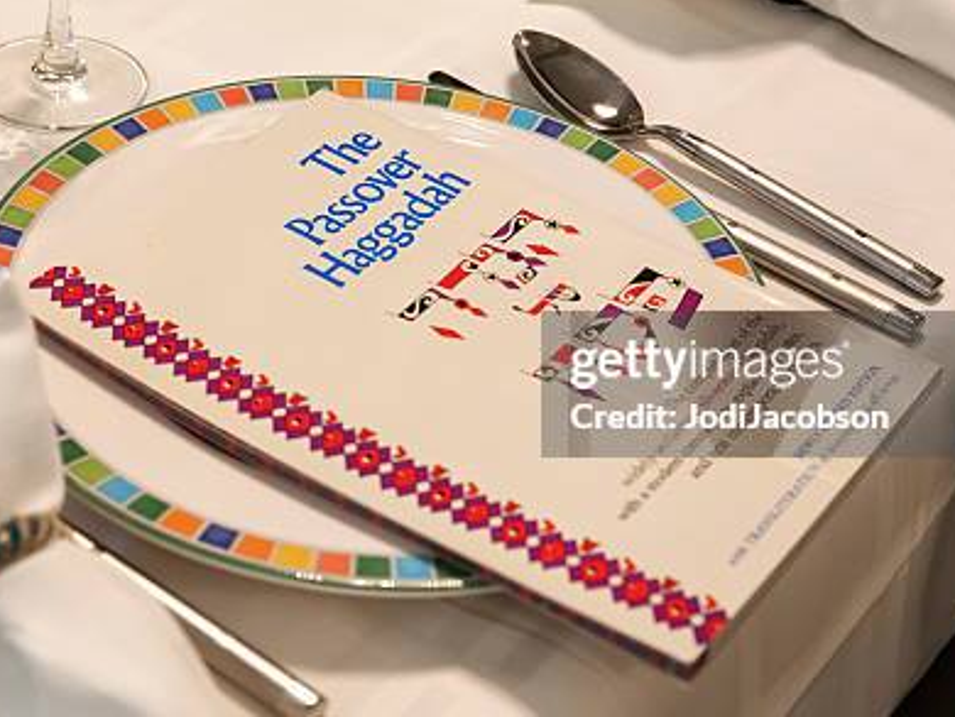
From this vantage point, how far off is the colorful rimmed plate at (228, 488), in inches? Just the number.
33.1
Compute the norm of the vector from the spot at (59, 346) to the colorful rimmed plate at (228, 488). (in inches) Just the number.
3.3
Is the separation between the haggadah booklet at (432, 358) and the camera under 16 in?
No
